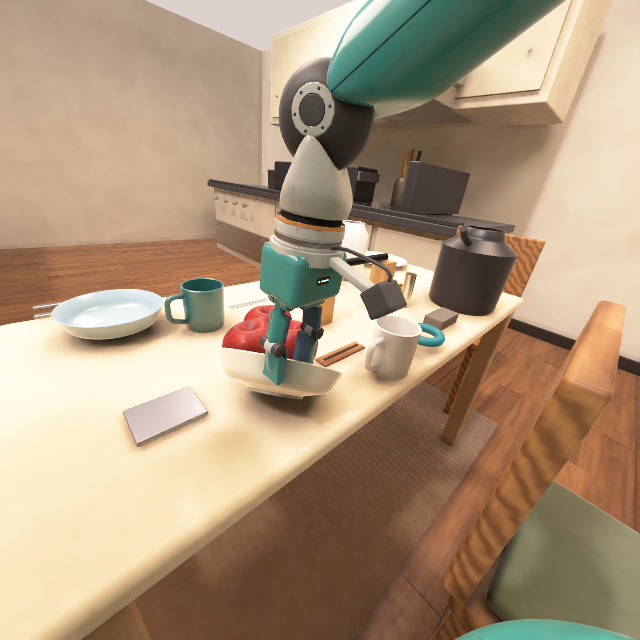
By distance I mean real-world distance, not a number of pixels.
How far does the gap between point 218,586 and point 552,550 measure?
2.741ft

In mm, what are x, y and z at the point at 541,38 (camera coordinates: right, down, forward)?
(1225, -1557, 1563)

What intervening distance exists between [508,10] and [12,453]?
0.58 metres

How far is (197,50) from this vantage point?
3717mm

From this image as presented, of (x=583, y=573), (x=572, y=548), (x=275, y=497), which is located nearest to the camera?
(x=583, y=573)

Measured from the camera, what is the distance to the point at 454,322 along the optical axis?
0.77 metres

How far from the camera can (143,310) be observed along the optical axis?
2.059ft

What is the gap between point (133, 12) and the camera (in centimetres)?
320.6

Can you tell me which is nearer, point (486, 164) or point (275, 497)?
point (275, 497)

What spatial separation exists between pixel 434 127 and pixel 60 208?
168.71 inches

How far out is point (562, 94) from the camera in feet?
5.76

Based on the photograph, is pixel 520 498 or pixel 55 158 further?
pixel 55 158

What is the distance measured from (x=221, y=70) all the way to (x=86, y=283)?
3543 mm

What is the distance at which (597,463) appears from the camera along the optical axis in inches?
53.08

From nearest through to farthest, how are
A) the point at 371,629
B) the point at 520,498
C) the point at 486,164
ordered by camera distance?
the point at 520,498
the point at 371,629
the point at 486,164

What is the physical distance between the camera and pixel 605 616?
450 millimetres

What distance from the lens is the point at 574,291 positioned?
2.30 m

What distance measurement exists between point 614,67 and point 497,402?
93.30 inches

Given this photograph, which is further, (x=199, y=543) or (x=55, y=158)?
(x=55, y=158)

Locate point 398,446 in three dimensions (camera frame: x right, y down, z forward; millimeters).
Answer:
(360, 580, 1295)

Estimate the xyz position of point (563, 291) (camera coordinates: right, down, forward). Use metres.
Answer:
(2.028, -0.237, 2.353)

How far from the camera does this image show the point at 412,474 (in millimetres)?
1175

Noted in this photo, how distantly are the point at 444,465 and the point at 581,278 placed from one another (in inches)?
82.23
